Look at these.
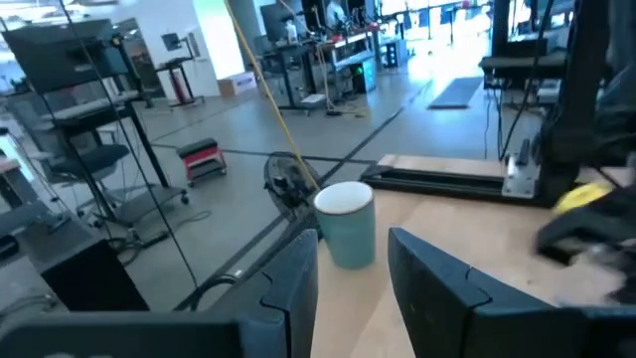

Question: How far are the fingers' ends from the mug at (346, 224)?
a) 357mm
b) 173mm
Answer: a)

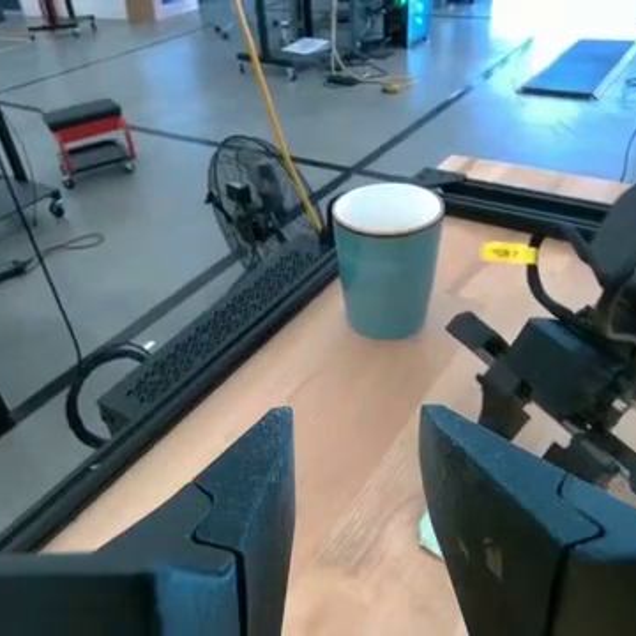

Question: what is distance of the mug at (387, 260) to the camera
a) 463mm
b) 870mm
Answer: a)

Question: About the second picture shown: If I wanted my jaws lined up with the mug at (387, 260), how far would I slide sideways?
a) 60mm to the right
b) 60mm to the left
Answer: a)

